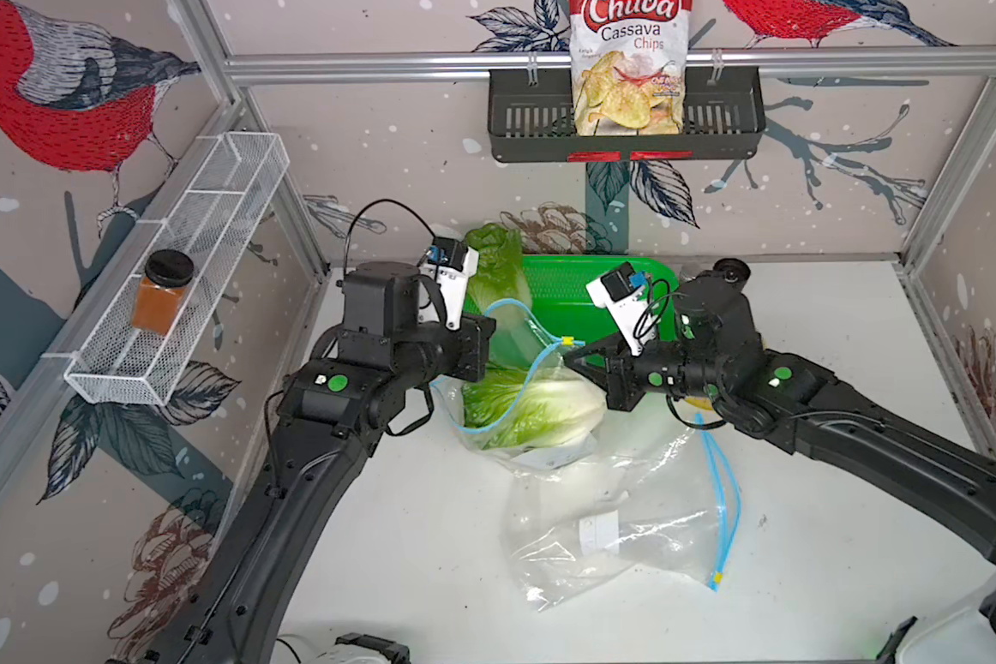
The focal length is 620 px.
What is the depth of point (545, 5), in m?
0.923
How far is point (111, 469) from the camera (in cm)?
75.2
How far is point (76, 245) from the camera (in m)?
0.706
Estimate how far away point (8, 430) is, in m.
0.585
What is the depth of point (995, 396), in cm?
104.2
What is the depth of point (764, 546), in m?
0.881
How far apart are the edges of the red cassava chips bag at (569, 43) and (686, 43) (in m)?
0.165
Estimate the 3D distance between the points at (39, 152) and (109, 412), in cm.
30.4
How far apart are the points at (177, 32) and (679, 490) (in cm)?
96.6
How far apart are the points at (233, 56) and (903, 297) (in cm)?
122.0
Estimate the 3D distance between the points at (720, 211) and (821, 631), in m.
0.740
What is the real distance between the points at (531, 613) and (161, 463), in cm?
53.0
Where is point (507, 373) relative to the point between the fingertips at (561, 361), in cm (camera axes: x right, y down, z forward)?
-6.8, 1.8, 3.8
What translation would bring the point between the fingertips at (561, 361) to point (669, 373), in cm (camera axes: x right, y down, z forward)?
11.4, 0.5, -8.9
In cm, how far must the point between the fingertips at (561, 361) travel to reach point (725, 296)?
22.7
